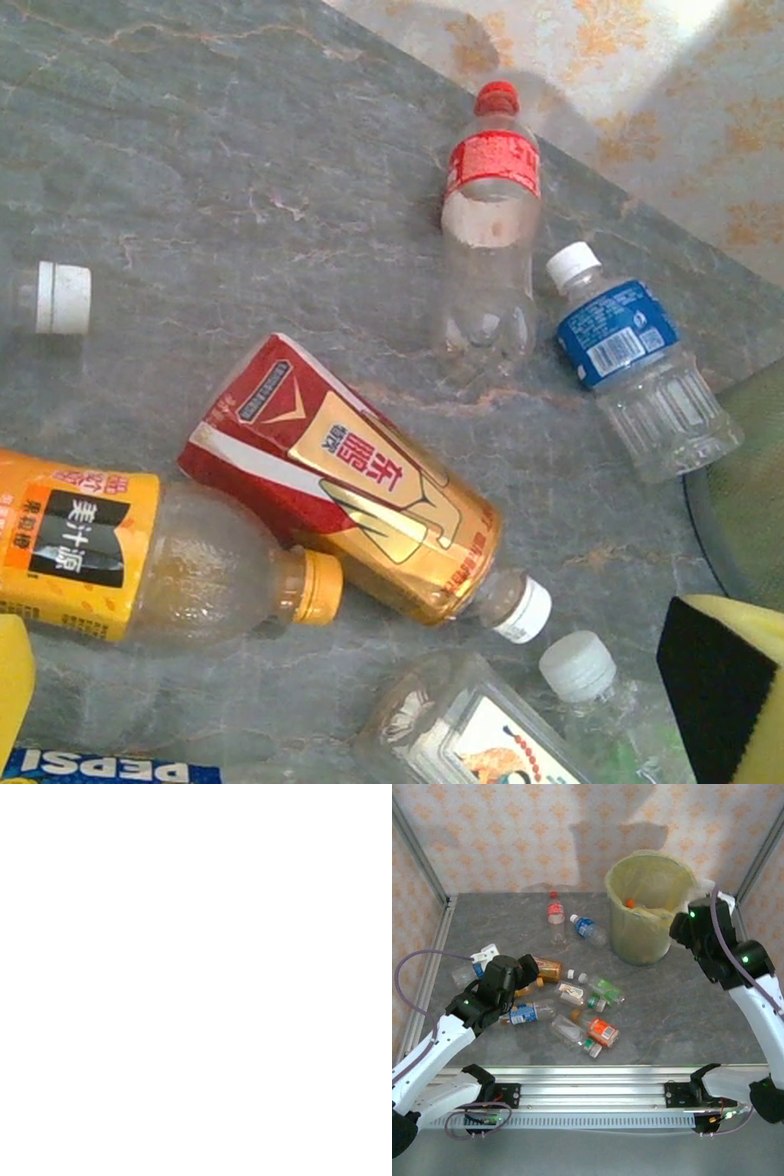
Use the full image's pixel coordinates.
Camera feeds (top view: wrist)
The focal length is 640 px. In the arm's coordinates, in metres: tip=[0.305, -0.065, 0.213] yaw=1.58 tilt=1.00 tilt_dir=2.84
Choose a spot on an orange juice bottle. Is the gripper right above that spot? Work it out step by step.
Orange juice bottle: at (35, 547)
Going straight down, the gripper lands at: (135, 689)
Gap right in the picture: about -0.047 m
Gap up in the picture: about 0.039 m
Picture right, in the arm's axes = (cos(yaw), sin(yaw)) = (cos(1.58), sin(1.58)) = (-0.009, 1.000)
Picture up, in the arm's axes = (-sin(yaw), cos(yaw)) = (-1.000, -0.009)
Move = gap right * picture right + gap up * picture up = -0.047 * (-0.009, 1.000) + 0.039 * (-1.000, -0.009) = (-0.039, -0.047) m
New position = tip + move = (0.305, -0.065) + (-0.039, -0.047) = (0.266, -0.112) m
Distance to move = sqrt((-0.039)^2 + (-0.047)^2) = 0.061 m
Lined up (within 0.02 m)? 0.061 >= 0.02, so no
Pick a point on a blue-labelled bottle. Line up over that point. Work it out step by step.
Blue-labelled bottle: at (629, 343)
Going straight down, the gripper lands at: (135, 689)
Gap right in the picture: about 0.254 m
Gap up in the picture: about 0.192 m
Picture right, in the arm's axes = (cos(yaw), sin(yaw)) = (cos(1.58), sin(1.58)) = (-0.009, 1.000)
Picture up, in the arm's axes = (-sin(yaw), cos(yaw)) = (-1.000, -0.009)
Move = gap right * picture right + gap up * picture up = 0.254 * (-0.009, 1.000) + 0.192 * (-1.000, -0.009) = (-0.194, 0.252) m
New position = tip + move = (0.305, -0.065) + (-0.194, 0.252) = (0.111, 0.187) m
Distance to move = sqrt((-0.194)^2 + 0.252^2) = 0.318 m
Lined up before the move (within 0.02 m)? 0.318 >= 0.02, so no
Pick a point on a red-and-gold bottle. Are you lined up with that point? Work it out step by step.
Red-and-gold bottle: at (360, 492)
Going straight down, the gripper lands at: (135, 689)
Gap right in the picture: about 0.070 m
Gap up in the picture: about 0.072 m
Picture right, in the arm's axes = (cos(yaw), sin(yaw)) = (cos(1.58), sin(1.58)) = (-0.009, 1.000)
Picture up, in the arm's axes = (-sin(yaw), cos(yaw)) = (-1.000, -0.009)
Move = gap right * picture right + gap up * picture up = 0.070 * (-0.009, 1.000) + 0.072 * (-1.000, -0.009) = (-0.073, 0.069) m
New position = tip + move = (0.305, -0.065) + (-0.073, 0.069) = (0.232, 0.004) m
Distance to move = sqrt((-0.073)^2 + 0.069^2) = 0.100 m
Lined up (within 0.02 m)? 0.100 >= 0.02, so no
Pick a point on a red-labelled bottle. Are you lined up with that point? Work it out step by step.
Red-labelled bottle: at (490, 181)
Going straight down, the gripper lands at: (135, 689)
Gap right in the picture: about 0.166 m
Gap up in the picture: about 0.287 m
Picture right, in the arm's axes = (cos(yaw), sin(yaw)) = (cos(1.58), sin(1.58)) = (-0.009, 1.000)
Picture up, in the arm's axes = (-sin(yaw), cos(yaw)) = (-1.000, -0.009)
Move = gap right * picture right + gap up * picture up = 0.166 * (-0.009, 1.000) + 0.287 * (-1.000, -0.009) = (-0.288, 0.163) m
New position = tip + move = (0.305, -0.065) + (-0.288, 0.163) = (0.017, 0.098) m
Distance to move = sqrt((-0.288)^2 + 0.163^2) = 0.331 m
Lined up (within 0.02 m)? 0.331 >= 0.02, so no
